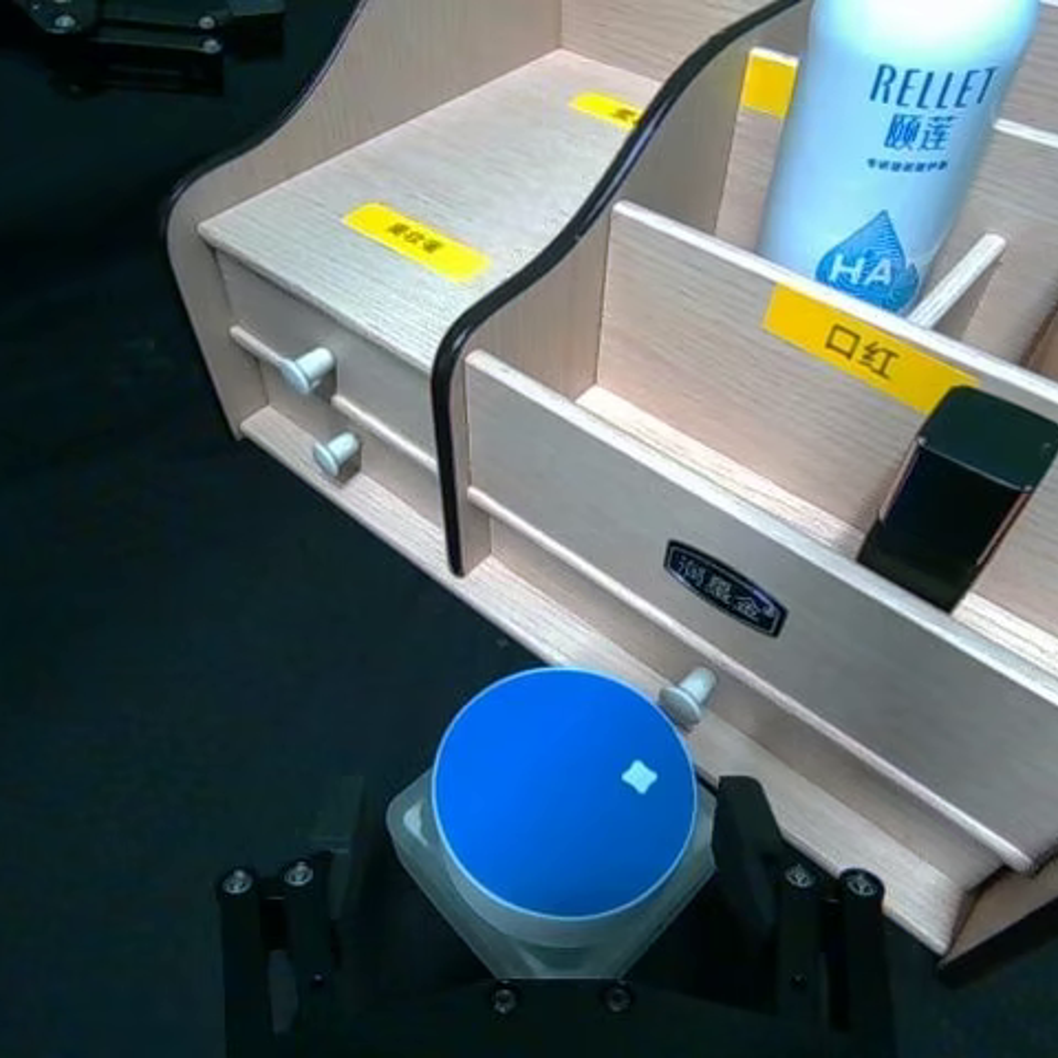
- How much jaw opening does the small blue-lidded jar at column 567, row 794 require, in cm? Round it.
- About 6 cm
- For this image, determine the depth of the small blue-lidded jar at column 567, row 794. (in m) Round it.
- About 0.17 m
